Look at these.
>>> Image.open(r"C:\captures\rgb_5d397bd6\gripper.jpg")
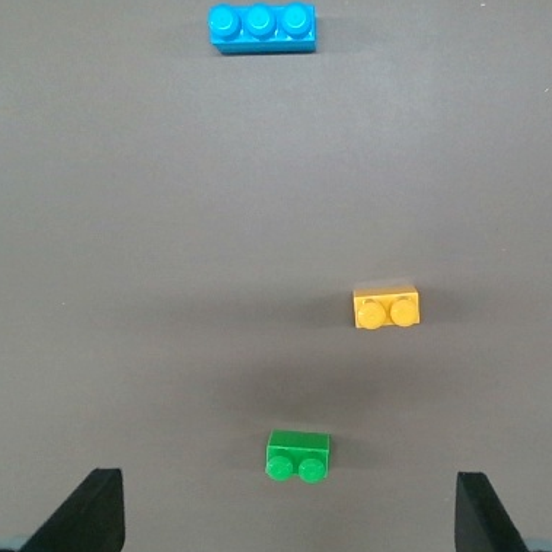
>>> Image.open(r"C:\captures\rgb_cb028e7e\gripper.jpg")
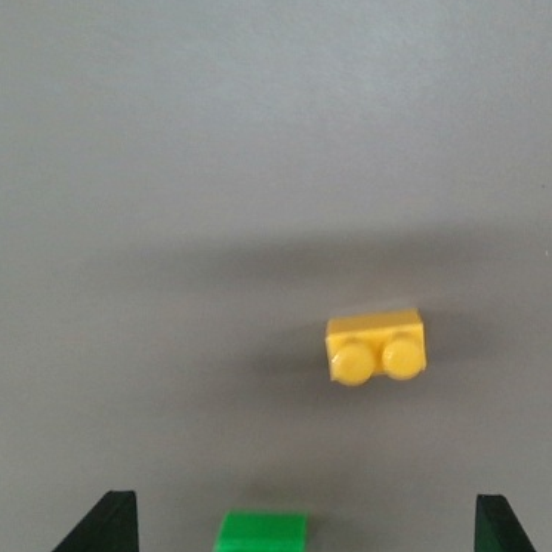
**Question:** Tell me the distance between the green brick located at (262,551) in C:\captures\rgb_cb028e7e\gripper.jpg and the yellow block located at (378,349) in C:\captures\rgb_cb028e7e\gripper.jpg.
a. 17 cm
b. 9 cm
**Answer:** a

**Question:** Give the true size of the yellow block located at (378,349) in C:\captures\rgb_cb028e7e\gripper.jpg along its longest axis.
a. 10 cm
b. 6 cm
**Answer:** b

